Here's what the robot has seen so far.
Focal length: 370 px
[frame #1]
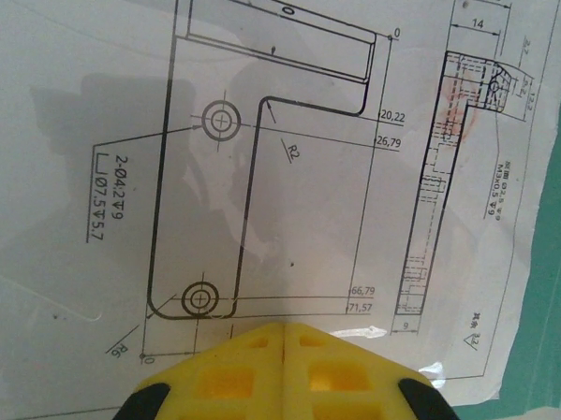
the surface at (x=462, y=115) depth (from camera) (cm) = 9.9
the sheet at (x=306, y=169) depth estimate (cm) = 8.7
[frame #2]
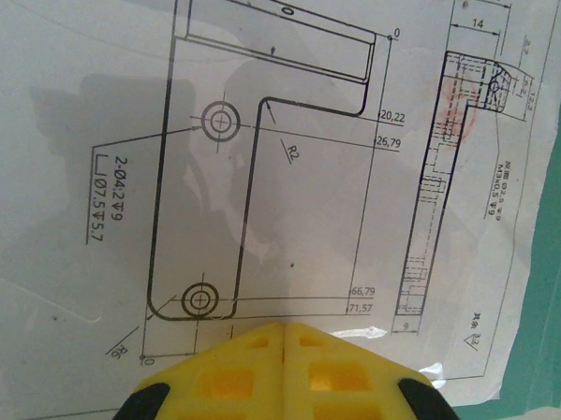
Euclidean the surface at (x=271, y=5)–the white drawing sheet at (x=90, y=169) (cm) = 5.0
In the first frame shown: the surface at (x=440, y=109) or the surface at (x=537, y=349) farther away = surface at (x=537, y=349)
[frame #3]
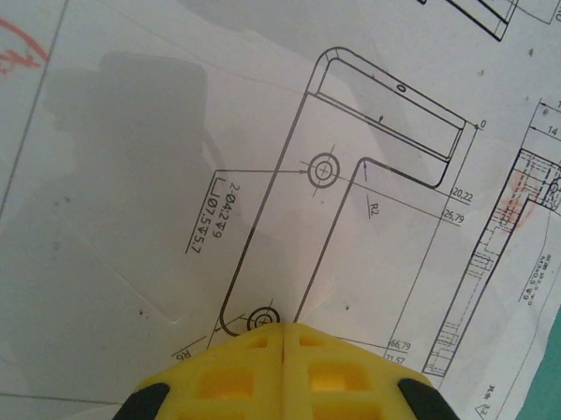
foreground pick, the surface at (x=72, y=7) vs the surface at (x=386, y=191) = surface at (x=72, y=7)
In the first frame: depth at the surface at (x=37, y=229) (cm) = 7.0
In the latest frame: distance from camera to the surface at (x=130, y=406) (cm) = 5.8
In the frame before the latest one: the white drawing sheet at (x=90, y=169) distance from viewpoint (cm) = 7.1
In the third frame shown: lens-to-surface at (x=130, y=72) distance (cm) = 6.5
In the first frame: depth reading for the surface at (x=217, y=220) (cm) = 8.2
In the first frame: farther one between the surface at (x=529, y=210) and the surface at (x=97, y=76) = surface at (x=529, y=210)
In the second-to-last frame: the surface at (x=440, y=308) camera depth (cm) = 10.9
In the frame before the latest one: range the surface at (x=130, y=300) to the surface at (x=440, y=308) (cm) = 8.6
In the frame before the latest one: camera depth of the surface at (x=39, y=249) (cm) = 7.0
